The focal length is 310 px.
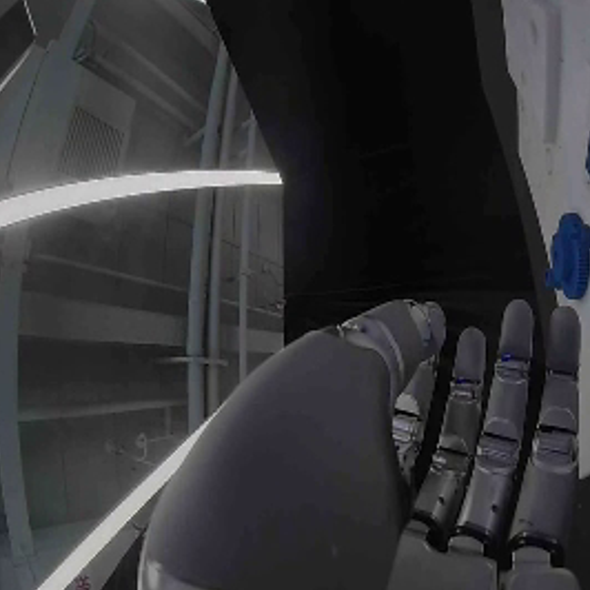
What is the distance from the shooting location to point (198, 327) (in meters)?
2.18

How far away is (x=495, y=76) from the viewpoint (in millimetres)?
409

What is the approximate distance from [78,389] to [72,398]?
7.2 cm

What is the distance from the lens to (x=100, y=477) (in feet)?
6.58

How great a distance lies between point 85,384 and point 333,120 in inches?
83.97

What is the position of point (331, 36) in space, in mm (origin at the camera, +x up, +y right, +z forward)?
(837, 119, 1059)

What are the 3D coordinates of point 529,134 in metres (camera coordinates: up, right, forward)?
(0.161, 0.261, 0.265)

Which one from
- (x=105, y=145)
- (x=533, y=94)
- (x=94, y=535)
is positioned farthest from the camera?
(x=105, y=145)

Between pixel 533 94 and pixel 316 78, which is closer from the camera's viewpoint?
pixel 533 94

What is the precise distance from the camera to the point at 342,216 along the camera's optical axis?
1436 mm

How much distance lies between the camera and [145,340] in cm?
210.8

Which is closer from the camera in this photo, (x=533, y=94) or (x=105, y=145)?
(x=533, y=94)

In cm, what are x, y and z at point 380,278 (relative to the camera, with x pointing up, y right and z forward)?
(6.6, 38.6, 133.6)

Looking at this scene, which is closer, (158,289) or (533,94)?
(533,94)

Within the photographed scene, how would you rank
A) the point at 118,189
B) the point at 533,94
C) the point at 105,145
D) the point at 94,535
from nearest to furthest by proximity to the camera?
1. the point at 533,94
2. the point at 94,535
3. the point at 118,189
4. the point at 105,145

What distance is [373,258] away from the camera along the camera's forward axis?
1.35 metres

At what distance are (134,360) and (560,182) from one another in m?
2.52

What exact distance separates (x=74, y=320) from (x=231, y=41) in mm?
1653

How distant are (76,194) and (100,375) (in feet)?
3.78

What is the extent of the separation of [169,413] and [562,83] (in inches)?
104.13

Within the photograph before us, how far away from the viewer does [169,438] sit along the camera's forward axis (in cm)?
227.5

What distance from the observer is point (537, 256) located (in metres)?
0.31

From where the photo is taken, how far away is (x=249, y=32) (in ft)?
3.92
